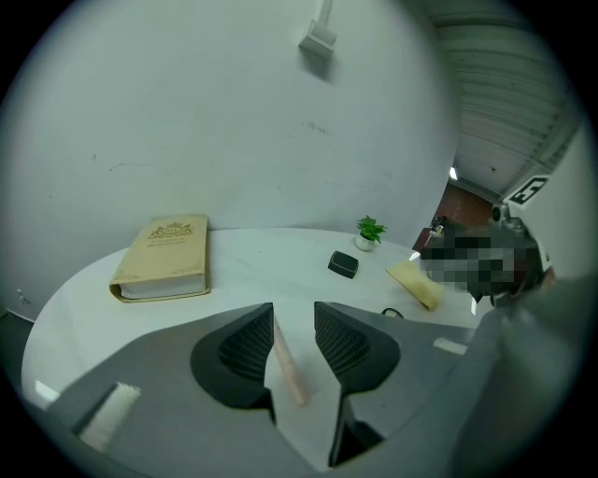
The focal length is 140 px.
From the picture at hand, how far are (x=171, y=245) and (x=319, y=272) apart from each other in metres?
0.301

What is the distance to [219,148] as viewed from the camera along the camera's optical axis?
272mm

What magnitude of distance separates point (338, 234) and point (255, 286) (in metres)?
0.362

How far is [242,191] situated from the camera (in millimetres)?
350

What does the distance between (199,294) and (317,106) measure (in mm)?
513

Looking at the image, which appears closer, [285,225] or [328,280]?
[328,280]

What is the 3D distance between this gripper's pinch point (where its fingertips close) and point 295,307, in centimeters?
12.4

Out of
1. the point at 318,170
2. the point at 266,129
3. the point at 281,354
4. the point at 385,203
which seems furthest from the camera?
the point at 385,203

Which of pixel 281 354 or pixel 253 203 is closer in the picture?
pixel 281 354

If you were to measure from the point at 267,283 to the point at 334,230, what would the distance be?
407 mm

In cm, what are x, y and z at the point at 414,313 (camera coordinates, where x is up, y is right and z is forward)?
(-16.6, 25.9, 23.0)

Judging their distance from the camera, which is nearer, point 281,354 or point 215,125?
point 281,354

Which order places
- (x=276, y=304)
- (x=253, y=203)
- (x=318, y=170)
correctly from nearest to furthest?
(x=276, y=304), (x=253, y=203), (x=318, y=170)

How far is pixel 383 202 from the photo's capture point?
2.119 ft

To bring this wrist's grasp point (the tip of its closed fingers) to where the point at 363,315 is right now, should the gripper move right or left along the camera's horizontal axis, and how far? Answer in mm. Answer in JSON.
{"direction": "right", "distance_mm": 26}

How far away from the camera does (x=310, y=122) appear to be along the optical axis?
0.323 meters

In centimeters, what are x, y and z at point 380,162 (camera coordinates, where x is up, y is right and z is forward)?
(31.8, 36.3, 50.6)

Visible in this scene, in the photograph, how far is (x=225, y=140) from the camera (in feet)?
0.881

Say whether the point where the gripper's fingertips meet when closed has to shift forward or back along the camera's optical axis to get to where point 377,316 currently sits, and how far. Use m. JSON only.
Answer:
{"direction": "back", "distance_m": 0.052}

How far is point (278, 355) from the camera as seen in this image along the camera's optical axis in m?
0.146

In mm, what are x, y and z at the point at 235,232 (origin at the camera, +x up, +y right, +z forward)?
(12, -167, 375)

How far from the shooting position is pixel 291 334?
0.174 m

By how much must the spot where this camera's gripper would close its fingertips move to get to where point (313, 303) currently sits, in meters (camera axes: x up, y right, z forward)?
(-0.063, 0.023, 0.119)

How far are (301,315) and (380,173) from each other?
0.642 meters

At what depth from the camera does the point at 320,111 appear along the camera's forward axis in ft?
1.028

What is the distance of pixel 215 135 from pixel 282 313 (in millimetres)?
389

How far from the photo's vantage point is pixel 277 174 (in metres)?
0.366
